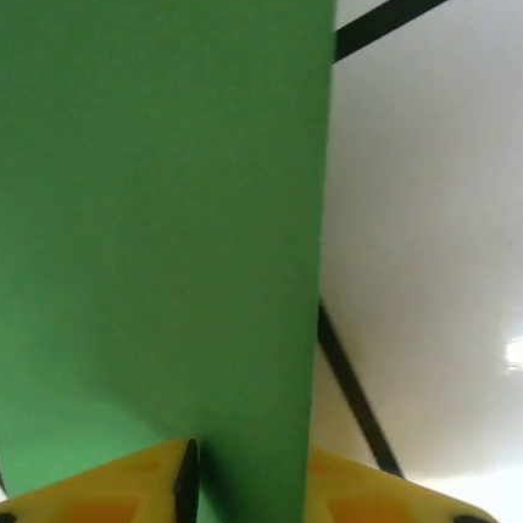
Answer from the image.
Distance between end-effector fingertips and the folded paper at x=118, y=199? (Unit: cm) 5.4
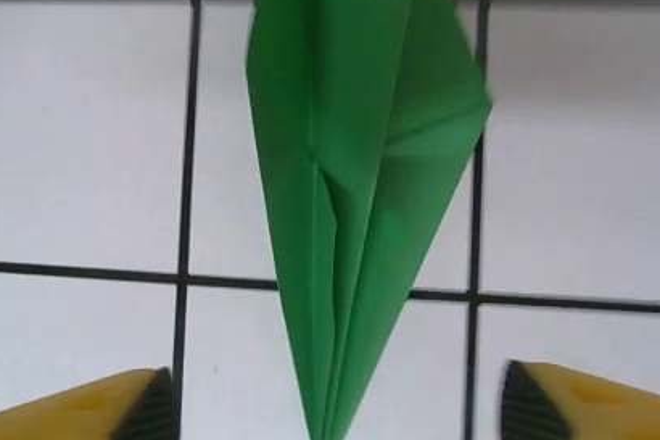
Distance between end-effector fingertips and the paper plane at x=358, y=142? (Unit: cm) 11.6
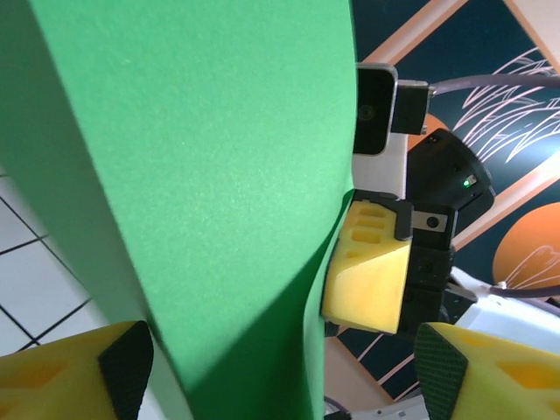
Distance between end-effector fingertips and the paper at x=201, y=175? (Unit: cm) 5.0
